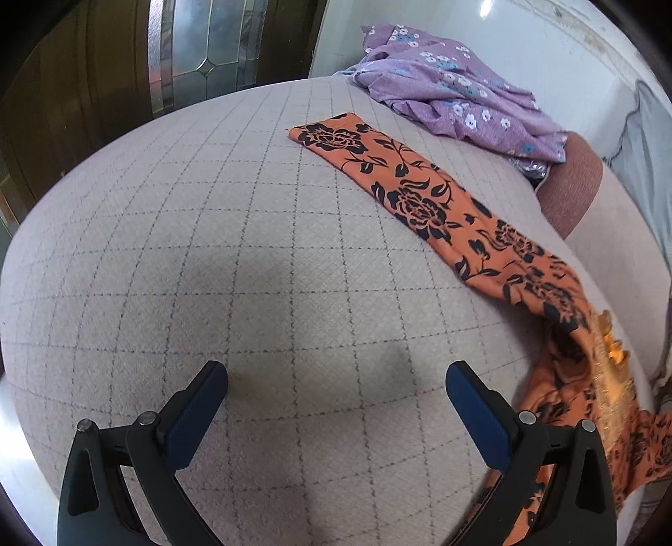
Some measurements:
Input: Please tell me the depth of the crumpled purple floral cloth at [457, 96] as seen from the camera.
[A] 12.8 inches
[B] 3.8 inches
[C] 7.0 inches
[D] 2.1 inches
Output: A
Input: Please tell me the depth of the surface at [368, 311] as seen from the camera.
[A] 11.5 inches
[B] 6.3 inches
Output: B
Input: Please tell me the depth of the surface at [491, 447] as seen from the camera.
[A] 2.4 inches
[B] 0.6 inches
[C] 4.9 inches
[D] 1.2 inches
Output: A
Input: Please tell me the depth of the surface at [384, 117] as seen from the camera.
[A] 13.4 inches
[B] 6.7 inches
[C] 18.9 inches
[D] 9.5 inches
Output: A
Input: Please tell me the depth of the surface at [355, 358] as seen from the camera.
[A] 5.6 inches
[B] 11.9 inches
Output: A
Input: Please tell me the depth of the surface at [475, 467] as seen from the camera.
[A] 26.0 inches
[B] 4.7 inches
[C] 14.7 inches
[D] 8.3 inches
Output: B
